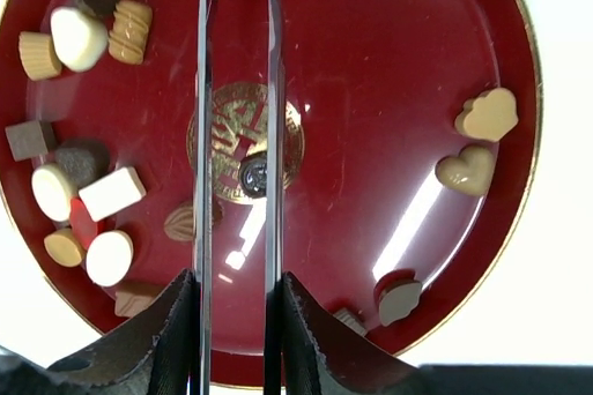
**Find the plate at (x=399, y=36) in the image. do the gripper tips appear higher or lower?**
lower

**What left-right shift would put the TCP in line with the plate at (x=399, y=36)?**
right 8.3 cm

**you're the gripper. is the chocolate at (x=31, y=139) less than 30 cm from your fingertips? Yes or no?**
yes

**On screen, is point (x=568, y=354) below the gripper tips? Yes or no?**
yes

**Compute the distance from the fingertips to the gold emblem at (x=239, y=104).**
roughly 14.0 cm

